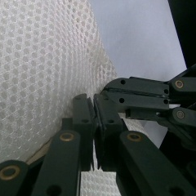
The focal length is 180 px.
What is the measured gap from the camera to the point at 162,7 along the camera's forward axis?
9.33 inches

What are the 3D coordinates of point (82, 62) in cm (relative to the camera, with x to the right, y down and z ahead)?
(-0.9, -2.1, 10.7)

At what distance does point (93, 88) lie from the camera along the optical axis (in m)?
0.109

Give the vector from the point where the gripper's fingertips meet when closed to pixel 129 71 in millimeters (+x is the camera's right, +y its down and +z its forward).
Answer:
(33, -31, 46)

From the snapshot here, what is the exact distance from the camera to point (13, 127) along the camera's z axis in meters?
0.073

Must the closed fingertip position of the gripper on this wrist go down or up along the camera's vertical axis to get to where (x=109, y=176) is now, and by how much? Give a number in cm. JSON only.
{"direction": "down", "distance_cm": 4.2}

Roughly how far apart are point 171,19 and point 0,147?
275mm

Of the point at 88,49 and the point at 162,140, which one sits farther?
the point at 162,140

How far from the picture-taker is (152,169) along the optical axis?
2.11 inches

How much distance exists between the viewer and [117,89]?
97 millimetres

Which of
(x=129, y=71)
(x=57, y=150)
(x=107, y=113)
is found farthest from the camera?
(x=129, y=71)

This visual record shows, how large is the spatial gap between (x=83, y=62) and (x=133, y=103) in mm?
38

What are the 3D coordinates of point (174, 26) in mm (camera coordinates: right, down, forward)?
(107, -102, 268)

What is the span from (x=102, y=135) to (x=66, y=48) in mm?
53

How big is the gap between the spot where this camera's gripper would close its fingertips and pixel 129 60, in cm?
7.1

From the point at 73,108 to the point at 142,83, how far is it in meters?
0.047

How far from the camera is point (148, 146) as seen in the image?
65mm

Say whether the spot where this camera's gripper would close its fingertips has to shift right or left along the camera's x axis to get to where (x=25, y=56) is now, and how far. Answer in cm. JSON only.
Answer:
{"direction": "left", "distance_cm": 2.8}

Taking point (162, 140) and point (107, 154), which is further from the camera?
point (162, 140)

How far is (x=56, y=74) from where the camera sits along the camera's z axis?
0.300 feet

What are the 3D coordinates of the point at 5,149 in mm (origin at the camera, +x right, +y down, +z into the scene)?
(-38, 21, 68)

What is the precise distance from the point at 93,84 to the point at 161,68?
0.430ft

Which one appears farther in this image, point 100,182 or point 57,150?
point 100,182

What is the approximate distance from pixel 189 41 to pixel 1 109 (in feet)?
0.960

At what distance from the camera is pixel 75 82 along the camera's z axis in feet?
0.313

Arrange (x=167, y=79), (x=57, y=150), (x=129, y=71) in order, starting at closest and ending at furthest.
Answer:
(x=57, y=150), (x=129, y=71), (x=167, y=79)

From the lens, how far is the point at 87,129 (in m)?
0.072
